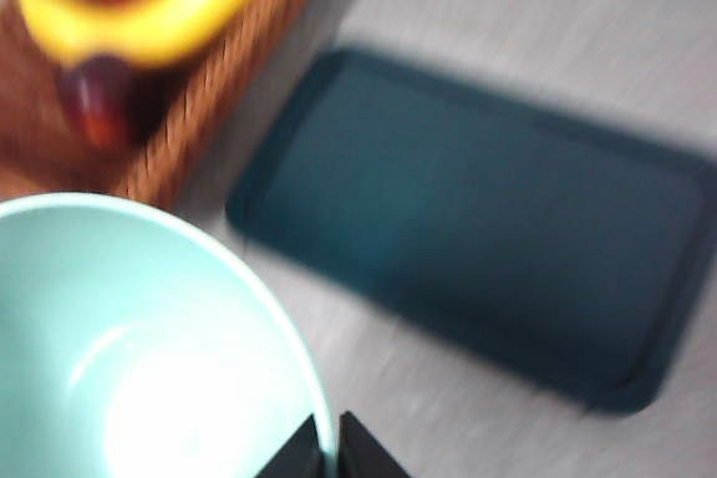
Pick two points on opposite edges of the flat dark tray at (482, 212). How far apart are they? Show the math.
Physical size ≈ 26.5 cm
Edges: (274, 122), (695, 303)
Size in pixels = √((695 - 274)² + (303 - 122)²) = 458 px
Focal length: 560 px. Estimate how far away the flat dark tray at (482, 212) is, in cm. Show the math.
Depth = focal length · physical size / size in pixels = 560 · 26.5 / 458 = 32.4 cm
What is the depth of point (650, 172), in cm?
31.1
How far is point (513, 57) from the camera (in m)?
0.353
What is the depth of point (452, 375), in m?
0.303
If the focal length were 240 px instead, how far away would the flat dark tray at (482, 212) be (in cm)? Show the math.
Depth = focal length · physical size / size in pixels = 240 · 26.5 / 458 = 13.9 cm
